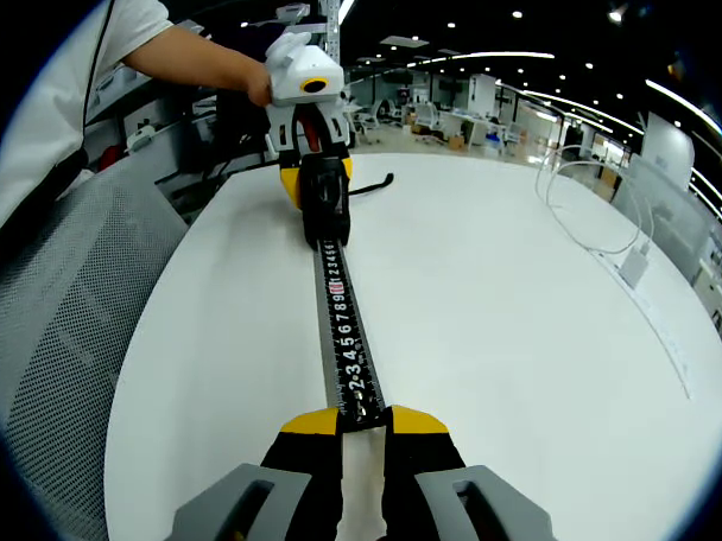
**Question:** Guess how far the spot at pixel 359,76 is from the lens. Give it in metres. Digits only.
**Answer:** 4.174

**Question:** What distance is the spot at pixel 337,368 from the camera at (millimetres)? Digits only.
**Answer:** 133

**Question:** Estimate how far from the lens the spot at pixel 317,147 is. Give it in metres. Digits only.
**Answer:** 0.289

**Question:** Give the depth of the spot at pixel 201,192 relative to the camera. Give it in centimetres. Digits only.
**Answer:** 117.1

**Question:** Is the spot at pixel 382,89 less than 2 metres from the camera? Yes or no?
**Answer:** No

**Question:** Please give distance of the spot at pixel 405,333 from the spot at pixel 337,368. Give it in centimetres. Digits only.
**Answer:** 5.8

